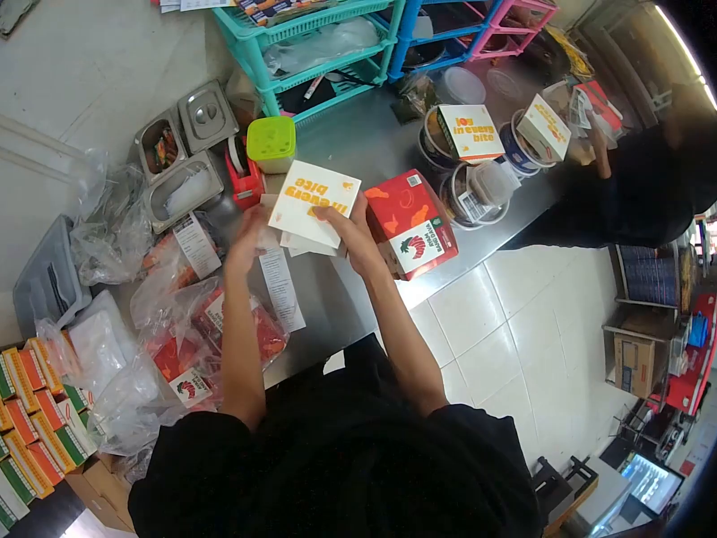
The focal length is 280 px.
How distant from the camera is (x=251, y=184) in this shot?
20.02 inches

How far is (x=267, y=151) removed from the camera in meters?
0.465

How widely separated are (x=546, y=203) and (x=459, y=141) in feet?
1.328

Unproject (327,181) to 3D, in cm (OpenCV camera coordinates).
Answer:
(-4.4, -12.9, 39.3)

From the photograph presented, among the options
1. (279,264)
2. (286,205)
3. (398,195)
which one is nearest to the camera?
(286,205)

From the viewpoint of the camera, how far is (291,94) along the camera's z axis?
55.4cm

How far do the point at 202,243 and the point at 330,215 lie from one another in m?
0.277

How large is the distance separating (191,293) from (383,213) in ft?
1.209

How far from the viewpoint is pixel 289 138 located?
0.473 metres

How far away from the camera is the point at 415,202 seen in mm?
478

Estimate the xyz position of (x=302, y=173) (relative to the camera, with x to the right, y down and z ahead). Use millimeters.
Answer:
(-81, -142, 387)

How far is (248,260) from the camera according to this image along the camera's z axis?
1.405 ft

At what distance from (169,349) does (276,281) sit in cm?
26.5

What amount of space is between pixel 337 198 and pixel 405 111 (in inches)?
15.49

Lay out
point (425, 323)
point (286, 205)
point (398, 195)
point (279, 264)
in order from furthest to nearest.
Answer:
1. point (425, 323)
2. point (279, 264)
3. point (398, 195)
4. point (286, 205)

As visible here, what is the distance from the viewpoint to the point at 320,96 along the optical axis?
1.890 feet

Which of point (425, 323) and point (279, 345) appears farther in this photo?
point (425, 323)

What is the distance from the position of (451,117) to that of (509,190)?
17.1 centimetres

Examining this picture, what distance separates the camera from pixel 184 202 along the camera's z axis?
507mm

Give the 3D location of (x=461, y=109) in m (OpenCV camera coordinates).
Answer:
(0.199, -0.294, 0.428)

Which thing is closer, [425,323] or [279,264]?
[279,264]

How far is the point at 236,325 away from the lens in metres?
0.377

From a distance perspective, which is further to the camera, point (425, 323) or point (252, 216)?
point (425, 323)
